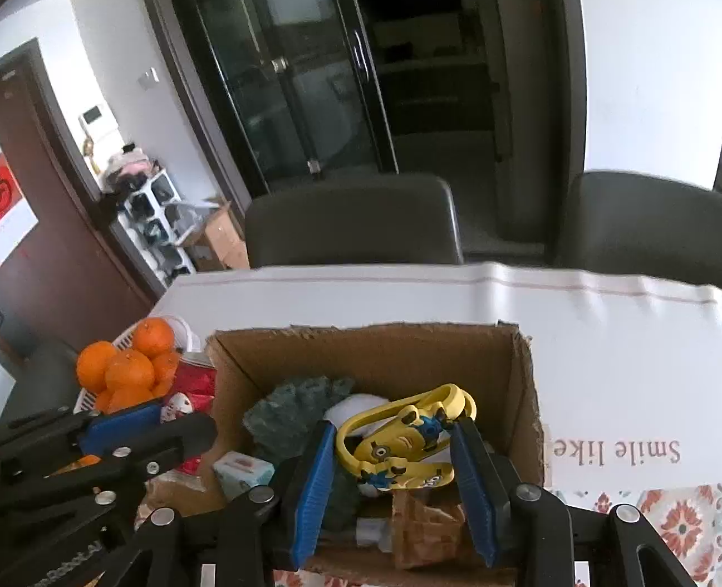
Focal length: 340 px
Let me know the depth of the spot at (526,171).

Roughly 130.0 centimeters.

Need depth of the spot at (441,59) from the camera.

Roughly 230.9 centimeters.

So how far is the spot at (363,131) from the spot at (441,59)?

Roughly 176.4 centimeters.

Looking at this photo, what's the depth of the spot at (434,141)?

Roughly 282.8 centimeters.

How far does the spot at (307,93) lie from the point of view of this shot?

Roughly 122.2 centimeters.

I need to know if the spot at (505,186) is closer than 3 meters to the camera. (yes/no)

Yes.

